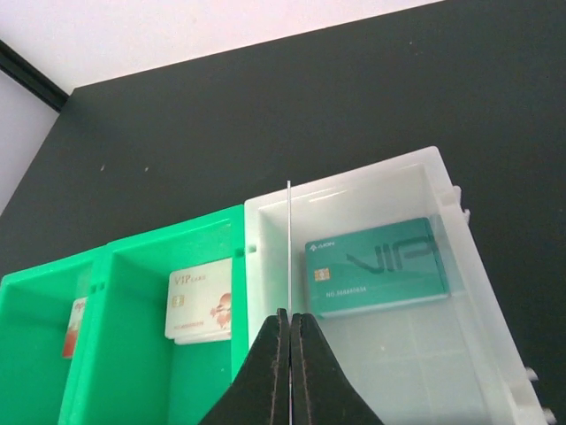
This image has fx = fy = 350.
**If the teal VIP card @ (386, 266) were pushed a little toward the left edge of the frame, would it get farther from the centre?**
no

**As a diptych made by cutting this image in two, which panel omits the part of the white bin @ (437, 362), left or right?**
left

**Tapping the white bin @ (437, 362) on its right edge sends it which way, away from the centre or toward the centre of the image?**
toward the centre

